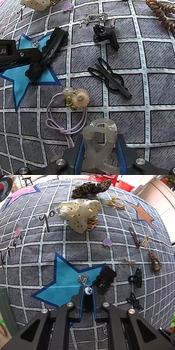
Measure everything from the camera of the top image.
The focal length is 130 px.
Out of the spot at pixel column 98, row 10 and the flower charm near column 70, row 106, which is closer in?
the flower charm near column 70, row 106
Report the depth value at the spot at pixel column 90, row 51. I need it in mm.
146 millimetres
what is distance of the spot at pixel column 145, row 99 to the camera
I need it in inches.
4.7 inches
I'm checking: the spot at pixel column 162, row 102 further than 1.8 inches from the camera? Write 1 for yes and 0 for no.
1
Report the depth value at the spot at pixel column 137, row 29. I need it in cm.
13.4 centimetres
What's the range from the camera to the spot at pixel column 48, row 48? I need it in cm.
16.1 centimetres
